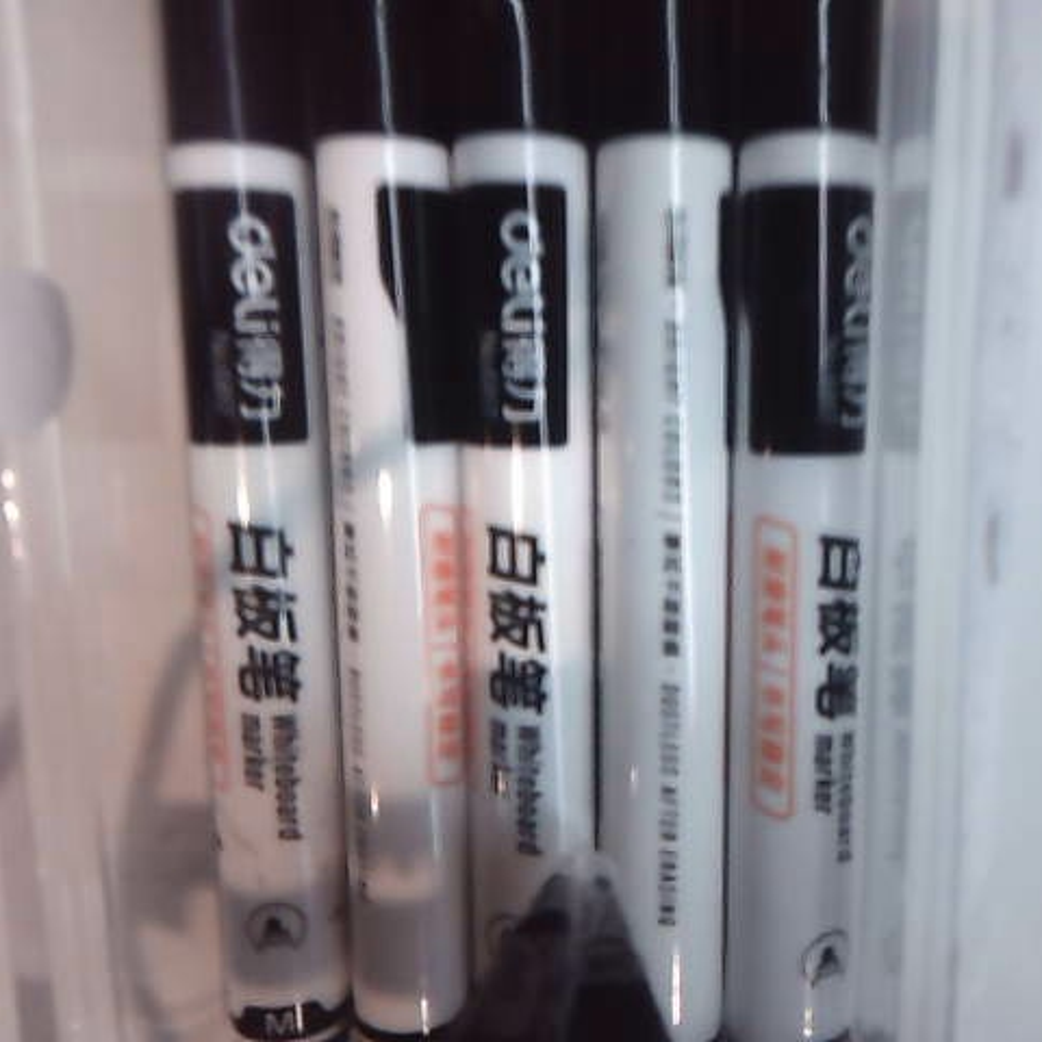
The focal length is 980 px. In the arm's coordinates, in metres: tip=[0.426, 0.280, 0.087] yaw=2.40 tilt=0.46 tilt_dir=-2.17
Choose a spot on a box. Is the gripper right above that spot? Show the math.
Box: at (930, 435)
Going straight down, the gripper lands at: (603, 831)
Offset right in the picture ≈ 0.035 m
Offset up in the picture ≈ 0.045 m
Picture right, in the arm's axes = (cos(yaw), sin(yaw)) = (cos(2.40), sin(2.40)) = (-0.737, 0.675)
Picture up, in the arm's axes = (-sin(yaw), cos(yaw)) = (-0.675, -0.737)
Move = offset right · picture right + offset up · picture up = 0.035 · (-0.737, 0.675) + 0.045 · (-0.675, -0.737) = (-0.056, -0.010) m
Goal = tip + move = (0.426, 0.280) + (-0.056, -0.010) = (0.370, 0.270) m
Length of the move = √((-0.056)² + (-0.010)²) = 0.057 m
Lined up (within 0.02 m)? 0.057 ≥ 0.02, so no
